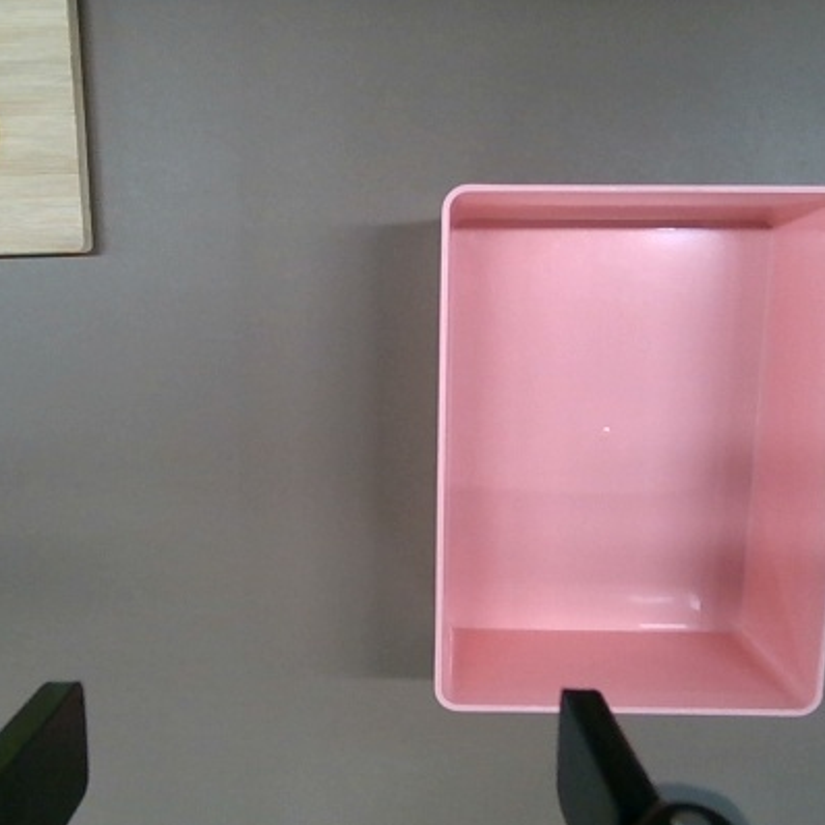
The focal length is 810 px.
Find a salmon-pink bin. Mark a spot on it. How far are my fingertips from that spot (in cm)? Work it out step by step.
Where the fingertips would meet: at (329, 703), depth ≈ 16.4 cm
Salmon-pink bin: at (651, 340), depth ≈ 56.7 cm
Forward = object depth - fingertip depth = 56.7 - 16.4 = 40.3 cm
Right of the fingertips ≈ 20.1 cm
Down from the fingertips ≈ -11.0 cm
Straight-line distance = √(forward² + right² + down²) = √(40.3² + 20.1² + (-11.0)²) = 46.4 cm
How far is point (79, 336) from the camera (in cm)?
57.6
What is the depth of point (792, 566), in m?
0.53
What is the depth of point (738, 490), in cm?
58.2
